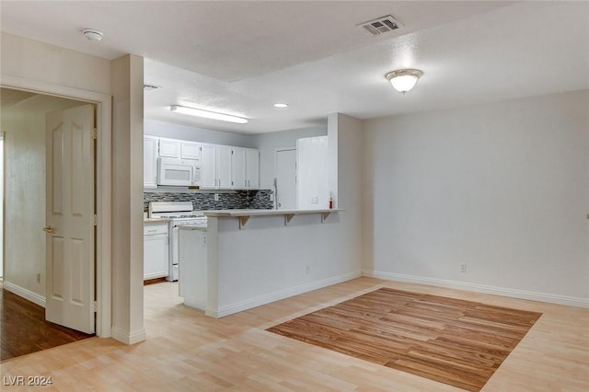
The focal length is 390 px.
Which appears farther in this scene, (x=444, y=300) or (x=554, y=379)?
(x=444, y=300)

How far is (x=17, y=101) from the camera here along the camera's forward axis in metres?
4.71

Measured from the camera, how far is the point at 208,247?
415cm

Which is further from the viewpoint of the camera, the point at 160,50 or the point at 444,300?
the point at 444,300

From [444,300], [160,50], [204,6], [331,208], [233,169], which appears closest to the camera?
[204,6]

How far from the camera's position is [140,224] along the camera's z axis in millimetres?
3371

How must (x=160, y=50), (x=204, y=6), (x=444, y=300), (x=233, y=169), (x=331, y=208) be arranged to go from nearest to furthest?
(x=204, y=6)
(x=160, y=50)
(x=444, y=300)
(x=331, y=208)
(x=233, y=169)

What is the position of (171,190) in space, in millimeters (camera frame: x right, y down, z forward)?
(-2015, -98, 6457)

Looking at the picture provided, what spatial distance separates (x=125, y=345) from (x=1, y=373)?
82cm

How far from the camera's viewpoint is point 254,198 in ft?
25.3

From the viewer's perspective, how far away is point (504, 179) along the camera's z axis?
194 inches

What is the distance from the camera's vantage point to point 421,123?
18.5 ft

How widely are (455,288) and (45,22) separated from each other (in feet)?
17.2

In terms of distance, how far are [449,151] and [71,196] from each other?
4.56 meters

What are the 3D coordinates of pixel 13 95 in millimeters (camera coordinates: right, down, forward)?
(-3185, -1142, 4461)

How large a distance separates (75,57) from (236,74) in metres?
1.33

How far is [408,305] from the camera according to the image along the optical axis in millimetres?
4523

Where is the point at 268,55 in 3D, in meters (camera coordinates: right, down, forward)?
(-0.21, -1.14, 3.19)

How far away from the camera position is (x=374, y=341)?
3.37m

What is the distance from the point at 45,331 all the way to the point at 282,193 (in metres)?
4.35

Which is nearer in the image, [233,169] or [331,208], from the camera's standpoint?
[331,208]

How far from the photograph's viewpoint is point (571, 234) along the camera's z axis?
4496 mm

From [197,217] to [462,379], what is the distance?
15.5 feet
